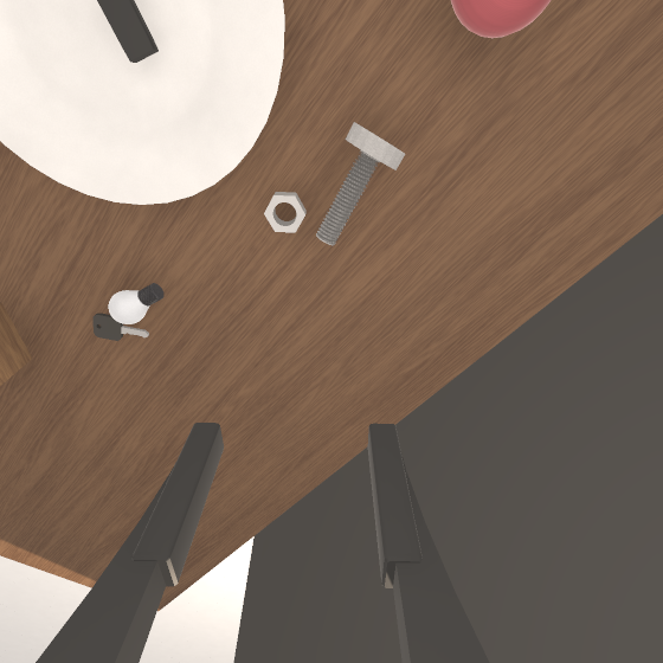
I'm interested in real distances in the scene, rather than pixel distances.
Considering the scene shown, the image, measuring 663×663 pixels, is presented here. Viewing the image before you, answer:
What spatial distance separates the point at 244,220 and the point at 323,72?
0.111 m

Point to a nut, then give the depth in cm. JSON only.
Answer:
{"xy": [279, 223], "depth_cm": 28.2}

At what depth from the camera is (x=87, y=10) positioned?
0.225 m

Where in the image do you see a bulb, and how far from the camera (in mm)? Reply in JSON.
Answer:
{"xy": [134, 303], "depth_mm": 298}

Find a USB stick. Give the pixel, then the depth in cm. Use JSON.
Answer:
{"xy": [129, 29], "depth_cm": 22.2}

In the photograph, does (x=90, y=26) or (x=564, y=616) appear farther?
(x=564, y=616)

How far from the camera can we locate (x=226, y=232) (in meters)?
0.295

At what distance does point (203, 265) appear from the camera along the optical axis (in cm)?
30.7

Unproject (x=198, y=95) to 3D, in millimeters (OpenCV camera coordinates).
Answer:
(-85, -150, 246)

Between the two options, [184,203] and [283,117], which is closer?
[283,117]

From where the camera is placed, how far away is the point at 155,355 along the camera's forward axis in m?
0.349

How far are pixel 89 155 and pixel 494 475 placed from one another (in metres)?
0.485

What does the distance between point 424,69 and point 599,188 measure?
0.156 meters

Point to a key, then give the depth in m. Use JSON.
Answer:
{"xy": [113, 328], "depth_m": 0.330}

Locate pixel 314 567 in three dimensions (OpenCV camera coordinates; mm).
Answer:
(-26, 360, 589)

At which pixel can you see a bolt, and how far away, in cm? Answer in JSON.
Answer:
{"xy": [356, 179], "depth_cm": 25.4}

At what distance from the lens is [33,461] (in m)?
0.412

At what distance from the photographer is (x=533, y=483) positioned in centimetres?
40.4

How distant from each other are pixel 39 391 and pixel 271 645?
1.588ft

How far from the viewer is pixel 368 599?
478 mm

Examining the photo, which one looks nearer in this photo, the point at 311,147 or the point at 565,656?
the point at 311,147

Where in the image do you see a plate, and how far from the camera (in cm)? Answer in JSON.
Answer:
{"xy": [143, 104], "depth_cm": 24.9}

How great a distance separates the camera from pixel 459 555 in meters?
0.420
